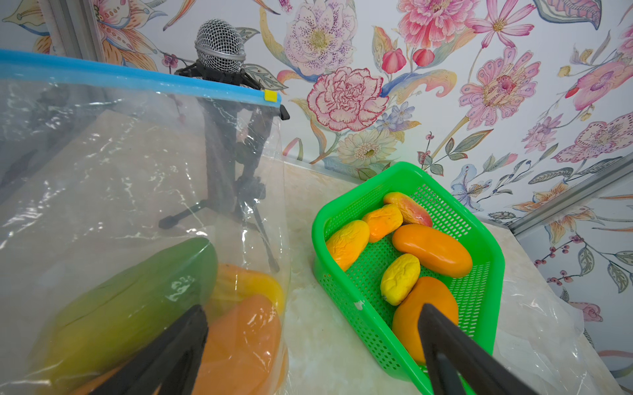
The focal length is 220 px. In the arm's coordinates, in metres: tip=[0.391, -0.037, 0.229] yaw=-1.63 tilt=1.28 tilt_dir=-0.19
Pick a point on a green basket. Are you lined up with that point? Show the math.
Green basket: pixel (352, 288)
Where the gripper would land, going straight down: (235, 384)
Offset right in the picture ≈ 0.097 m
Offset up in the picture ≈ 0.073 m
Picture right, in the arm's axes = (cos(yaw), sin(yaw)) = (cos(-1.63), sin(-1.63)) = (-0.059, -0.998)
Picture up, in the arm's axes = (-sin(yaw), cos(yaw)) = (0.998, -0.059)
Move = offset right × picture right + offset up × picture up = 0.097 × (-0.059, -0.998) + 0.073 × (0.998, -0.059) = (0.067, -0.101) m
Target = tip + move = (0.391, -0.037) + (0.067, -0.101) = (0.458, -0.138) m
Length of the move = √(0.067² + (-0.101)²) = 0.121 m
Lined up (within 0.02 m)? 0.121 ≥ 0.02, so no
